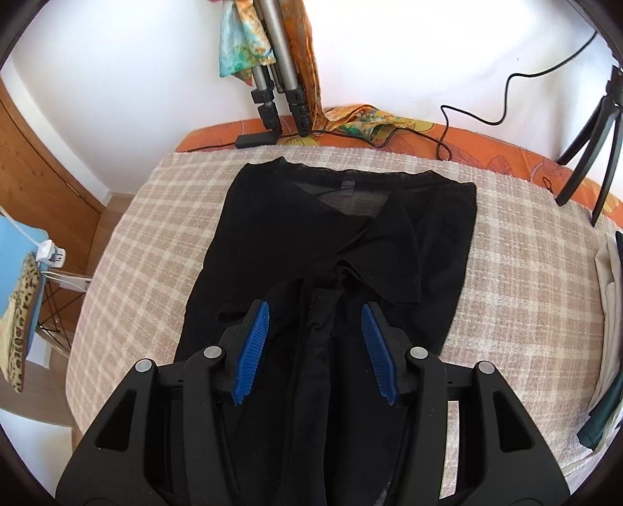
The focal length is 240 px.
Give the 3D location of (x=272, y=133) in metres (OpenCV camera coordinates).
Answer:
(-0.056, -0.163, 0.304)

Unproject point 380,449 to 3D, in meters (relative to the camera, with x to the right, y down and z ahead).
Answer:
(0.045, 0.134, 0.121)

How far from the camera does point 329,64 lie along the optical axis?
24.0 centimetres

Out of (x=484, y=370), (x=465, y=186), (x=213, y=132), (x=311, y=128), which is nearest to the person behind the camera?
(x=484, y=370)

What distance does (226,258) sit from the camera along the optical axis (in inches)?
8.70

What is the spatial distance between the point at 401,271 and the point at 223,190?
228mm

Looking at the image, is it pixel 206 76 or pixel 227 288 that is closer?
pixel 227 288

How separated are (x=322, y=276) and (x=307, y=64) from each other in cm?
22.7

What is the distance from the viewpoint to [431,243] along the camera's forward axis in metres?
0.182

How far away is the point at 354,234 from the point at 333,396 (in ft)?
0.406

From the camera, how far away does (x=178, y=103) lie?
1.179ft

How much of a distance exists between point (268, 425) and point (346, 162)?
0.261 m

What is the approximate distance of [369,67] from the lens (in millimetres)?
228

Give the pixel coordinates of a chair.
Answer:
(14,243)

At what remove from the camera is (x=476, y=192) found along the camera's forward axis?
0.200m

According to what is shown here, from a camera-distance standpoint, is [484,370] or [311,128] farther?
[311,128]

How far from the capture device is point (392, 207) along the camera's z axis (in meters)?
0.198

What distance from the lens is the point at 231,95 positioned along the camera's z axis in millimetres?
327
